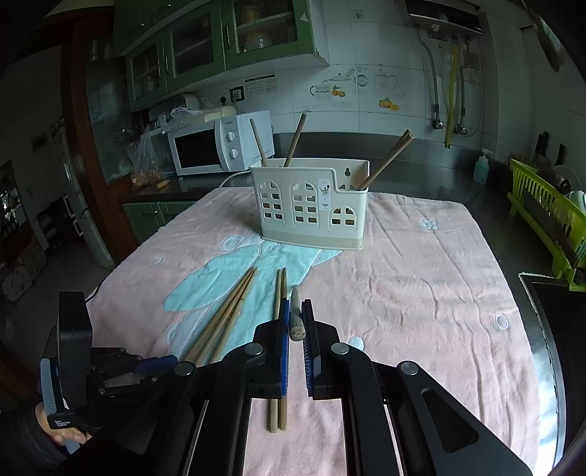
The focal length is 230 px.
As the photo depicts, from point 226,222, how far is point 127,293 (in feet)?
0.904

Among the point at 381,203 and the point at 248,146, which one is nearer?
the point at 381,203

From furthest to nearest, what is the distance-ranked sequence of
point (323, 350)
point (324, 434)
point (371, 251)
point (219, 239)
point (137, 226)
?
point (137, 226)
point (219, 239)
point (371, 251)
point (324, 434)
point (323, 350)

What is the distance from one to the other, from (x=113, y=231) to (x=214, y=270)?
3.750 ft

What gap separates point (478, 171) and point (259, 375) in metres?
1.099

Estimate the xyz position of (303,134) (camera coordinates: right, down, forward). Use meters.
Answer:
(0.059, -0.583, 1.041)

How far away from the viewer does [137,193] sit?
97.5 centimetres

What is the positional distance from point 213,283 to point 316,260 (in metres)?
0.171

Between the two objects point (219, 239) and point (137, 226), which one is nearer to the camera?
point (219, 239)

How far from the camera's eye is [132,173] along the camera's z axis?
1.005 m

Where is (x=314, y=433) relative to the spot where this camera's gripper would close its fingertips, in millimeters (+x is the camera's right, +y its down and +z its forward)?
(19, 137, 30)

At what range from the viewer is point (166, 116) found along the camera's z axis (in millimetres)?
996

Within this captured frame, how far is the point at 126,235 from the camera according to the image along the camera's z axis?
1112 mm

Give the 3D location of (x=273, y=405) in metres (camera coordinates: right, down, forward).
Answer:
(-0.018, 0.155, 0.186)

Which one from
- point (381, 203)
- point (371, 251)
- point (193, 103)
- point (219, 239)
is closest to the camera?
point (371, 251)

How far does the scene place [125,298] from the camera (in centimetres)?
32.2

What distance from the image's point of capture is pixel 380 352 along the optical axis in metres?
0.223

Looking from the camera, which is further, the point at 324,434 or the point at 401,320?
the point at 401,320

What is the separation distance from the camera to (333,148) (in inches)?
40.62

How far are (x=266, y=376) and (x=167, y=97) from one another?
4.500 ft

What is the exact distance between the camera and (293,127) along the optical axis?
1048 millimetres

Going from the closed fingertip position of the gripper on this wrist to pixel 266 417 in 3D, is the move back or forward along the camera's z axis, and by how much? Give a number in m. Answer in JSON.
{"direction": "forward", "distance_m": 0.048}

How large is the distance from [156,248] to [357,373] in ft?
1.673

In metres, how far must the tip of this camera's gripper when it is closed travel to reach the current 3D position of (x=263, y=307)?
0.178

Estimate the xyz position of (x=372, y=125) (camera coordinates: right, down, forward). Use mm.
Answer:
(386, -595, 917)

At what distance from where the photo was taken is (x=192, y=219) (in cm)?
54.7

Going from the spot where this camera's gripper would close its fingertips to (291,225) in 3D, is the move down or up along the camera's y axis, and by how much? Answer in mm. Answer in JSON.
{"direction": "up", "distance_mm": 78}
